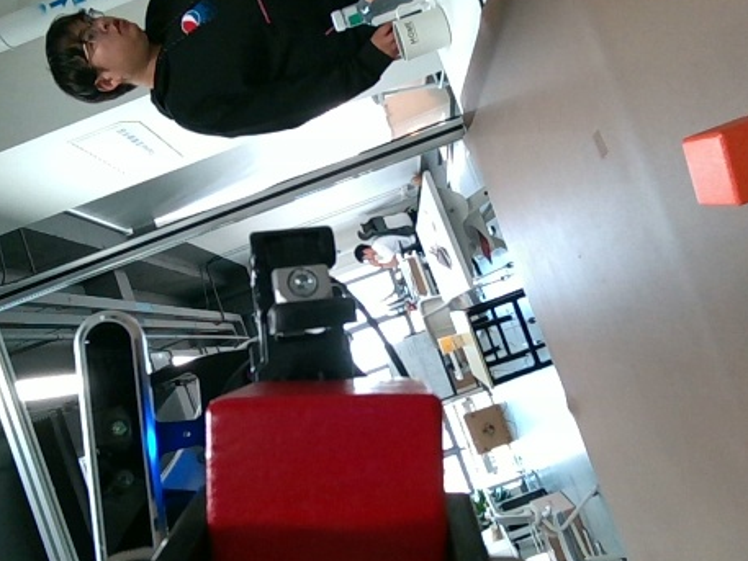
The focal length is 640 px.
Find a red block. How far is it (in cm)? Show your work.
Position in the image: (324, 470)
Edges: (208, 512), (443, 504)
Span in the image = √((443 - 208)² + (512 - 504)²) = 235 px
Physical span ≈ 5.1 cm
Distance from the camera = focal length · physical span / span in the image = 640 · 5.1 / 235 = 13.9 cm
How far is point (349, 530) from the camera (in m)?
0.130
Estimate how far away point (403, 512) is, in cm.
13.0
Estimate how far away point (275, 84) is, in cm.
165.8
